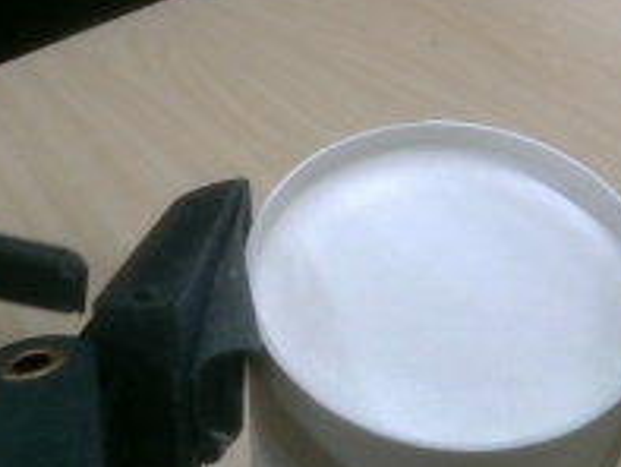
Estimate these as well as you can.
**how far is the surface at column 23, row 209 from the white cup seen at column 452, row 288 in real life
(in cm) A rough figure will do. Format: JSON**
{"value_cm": 33}

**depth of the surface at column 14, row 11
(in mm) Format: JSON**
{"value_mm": 739}

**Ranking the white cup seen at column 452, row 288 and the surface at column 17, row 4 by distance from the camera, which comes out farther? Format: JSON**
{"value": "surface at column 17, row 4"}

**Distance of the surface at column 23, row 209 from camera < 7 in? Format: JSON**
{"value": false}

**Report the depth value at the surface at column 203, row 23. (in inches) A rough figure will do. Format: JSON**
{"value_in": 19}

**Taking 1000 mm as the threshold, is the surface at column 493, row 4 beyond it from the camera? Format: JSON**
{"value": false}

